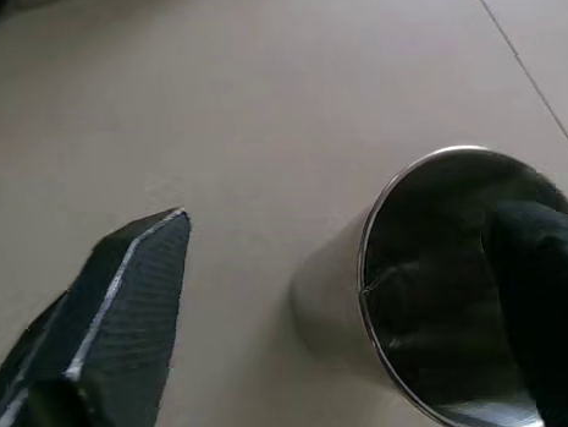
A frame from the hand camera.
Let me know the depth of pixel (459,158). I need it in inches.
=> about 5.1 inches
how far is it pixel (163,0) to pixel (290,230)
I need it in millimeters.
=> about 118 millimeters
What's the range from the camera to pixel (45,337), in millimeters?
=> about 60 millimeters
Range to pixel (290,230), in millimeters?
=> about 195 millimeters
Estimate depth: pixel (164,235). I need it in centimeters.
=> about 8.5 centimeters
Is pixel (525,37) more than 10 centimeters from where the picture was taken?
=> yes
